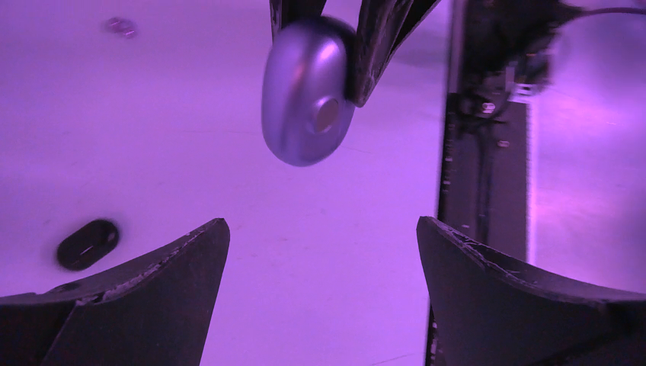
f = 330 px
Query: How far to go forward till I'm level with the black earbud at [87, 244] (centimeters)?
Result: 9.2 centimetres
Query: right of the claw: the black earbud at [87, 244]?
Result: nope
